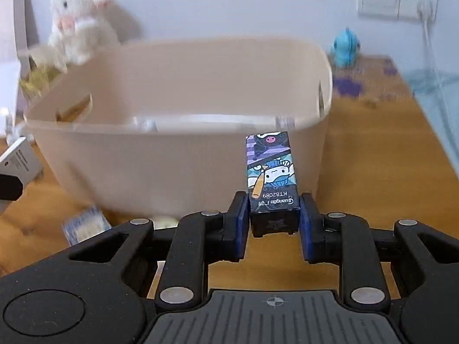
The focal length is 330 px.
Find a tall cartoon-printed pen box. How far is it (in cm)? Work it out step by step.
Location: (273, 196)
Endpoints: (247, 186), (296, 181)
Apparent size = √((296 - 247)² + (186 - 181)²) = 49 px
Actual size ≈ 2.1 cm
Distance = focal length · actual size / apparent size = 330 · 2.1 / 49 = 14.1 cm
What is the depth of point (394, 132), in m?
0.421
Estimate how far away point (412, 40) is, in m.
0.636
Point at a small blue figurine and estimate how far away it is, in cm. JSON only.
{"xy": [345, 47], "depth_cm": 58.6}
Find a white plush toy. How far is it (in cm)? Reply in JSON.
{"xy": [80, 31], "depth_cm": 52.9}
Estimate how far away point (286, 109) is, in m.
0.426
